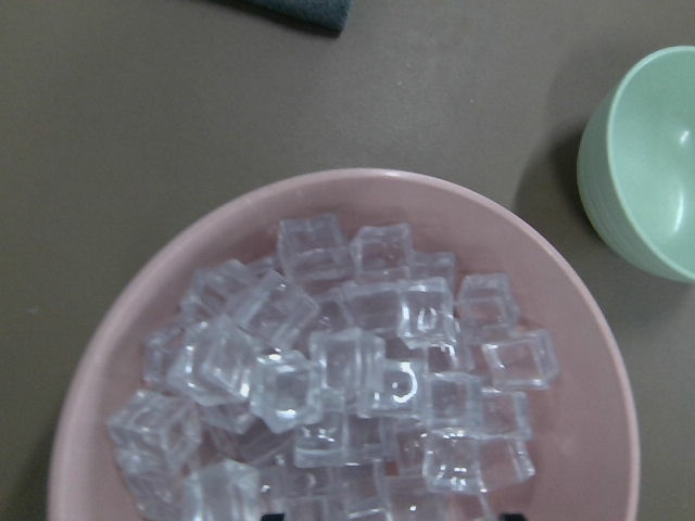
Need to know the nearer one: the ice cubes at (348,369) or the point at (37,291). the ice cubes at (348,369)
